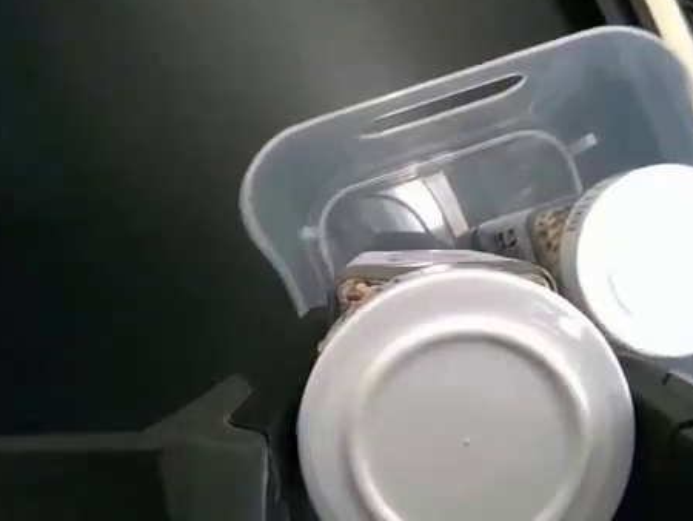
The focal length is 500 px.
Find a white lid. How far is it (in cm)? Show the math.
Position in the image: (467, 412)
Edge pixels: (304, 394), (629, 394)
Apparent size = 629 - 304 = 325 px
Real size ≈ 4.6 cm
Depth = focal length * real size / apparent size = 500 * 4.6 / 325 = 7.1 cm
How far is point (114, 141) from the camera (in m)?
0.234
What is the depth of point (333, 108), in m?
0.236
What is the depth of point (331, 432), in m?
0.070
